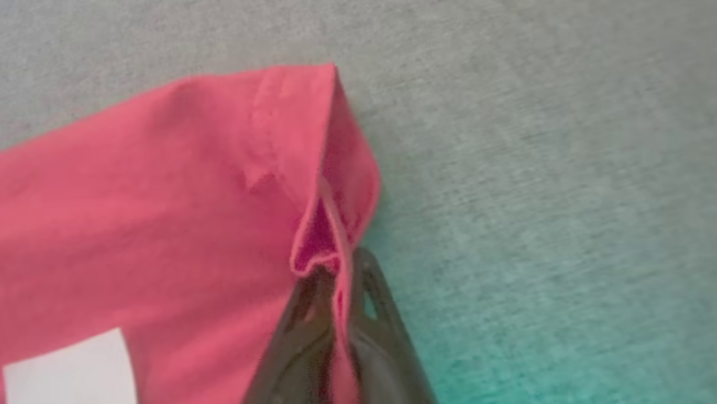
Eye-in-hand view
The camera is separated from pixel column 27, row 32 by 16.7 cm.
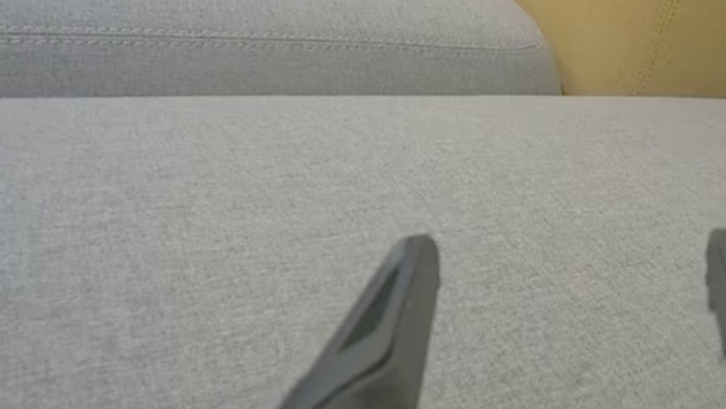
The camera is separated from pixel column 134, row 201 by 26.4 cm.
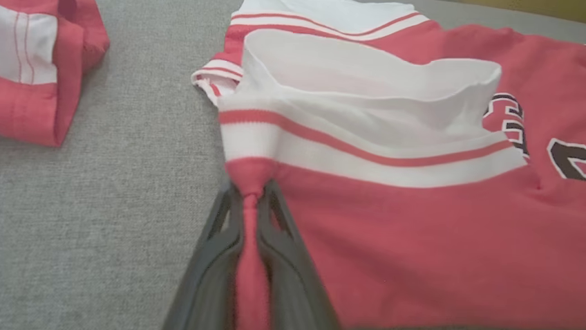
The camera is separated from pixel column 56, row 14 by 15.5 cm.
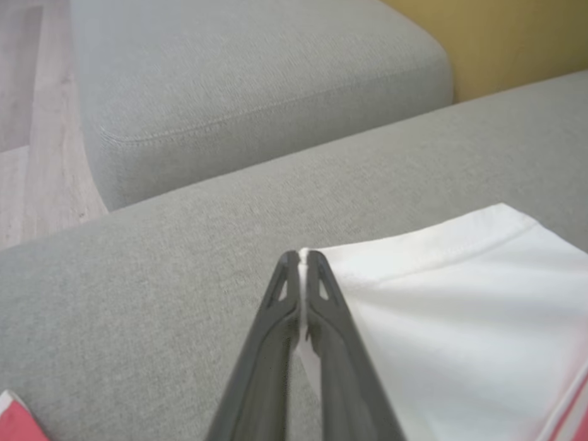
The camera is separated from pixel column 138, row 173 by 36.7 cm.
